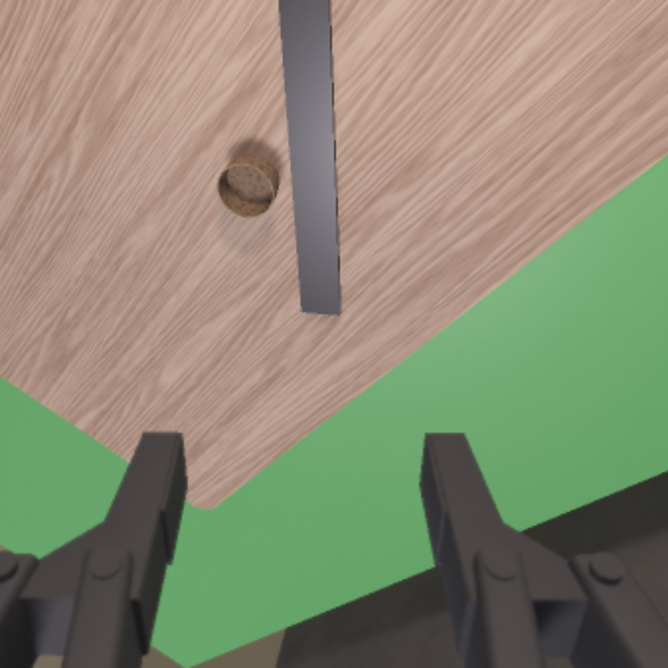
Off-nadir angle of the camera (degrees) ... 40 deg
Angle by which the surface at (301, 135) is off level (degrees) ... 0 deg
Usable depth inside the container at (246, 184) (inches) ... 0.6 in
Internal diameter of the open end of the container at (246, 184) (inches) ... 1.4 in
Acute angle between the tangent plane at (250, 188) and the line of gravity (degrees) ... 89 deg
